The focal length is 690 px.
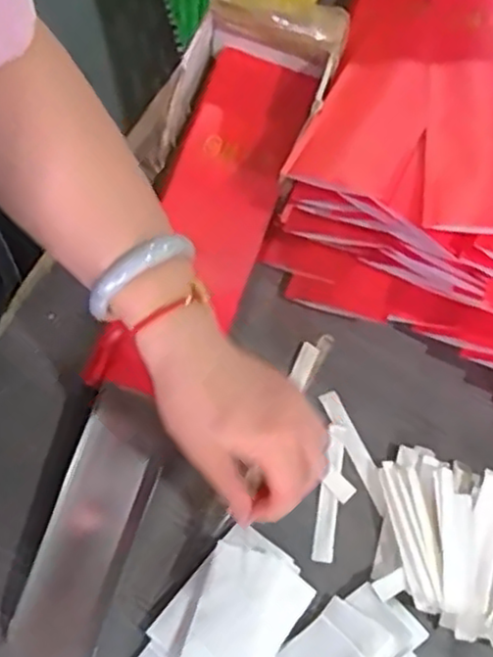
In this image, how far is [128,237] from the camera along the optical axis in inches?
15.23

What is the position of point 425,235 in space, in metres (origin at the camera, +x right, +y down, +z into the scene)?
(0.114, -0.058, 0.447)

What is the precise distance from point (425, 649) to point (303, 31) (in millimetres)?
431

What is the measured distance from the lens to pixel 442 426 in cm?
48.4

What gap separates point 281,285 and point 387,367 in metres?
0.097

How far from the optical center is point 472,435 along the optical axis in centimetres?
47.9

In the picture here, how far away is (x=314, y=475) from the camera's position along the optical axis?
388 mm

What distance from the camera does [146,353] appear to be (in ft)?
1.267

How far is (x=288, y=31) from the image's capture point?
1.708 feet

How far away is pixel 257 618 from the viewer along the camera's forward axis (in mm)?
418

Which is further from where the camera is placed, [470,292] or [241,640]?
[470,292]

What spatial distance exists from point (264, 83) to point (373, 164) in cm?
13.5

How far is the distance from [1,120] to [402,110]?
10.54 inches

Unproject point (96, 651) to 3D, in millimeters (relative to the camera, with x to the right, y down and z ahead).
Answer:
(-93, 201, 413)

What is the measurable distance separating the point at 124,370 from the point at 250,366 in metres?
0.089

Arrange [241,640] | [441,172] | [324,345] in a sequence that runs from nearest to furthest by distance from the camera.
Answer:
1. [241,640]
2. [441,172]
3. [324,345]

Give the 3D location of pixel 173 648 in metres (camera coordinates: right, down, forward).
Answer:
(-0.044, 0.196, 0.407)

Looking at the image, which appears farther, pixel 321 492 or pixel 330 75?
pixel 330 75

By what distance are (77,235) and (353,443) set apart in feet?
0.749

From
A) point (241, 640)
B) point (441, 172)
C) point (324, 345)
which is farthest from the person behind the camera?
point (324, 345)

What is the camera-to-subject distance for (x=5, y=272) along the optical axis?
491 millimetres

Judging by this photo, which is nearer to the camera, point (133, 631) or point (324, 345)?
point (133, 631)

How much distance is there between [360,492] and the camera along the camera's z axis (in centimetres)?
46.2
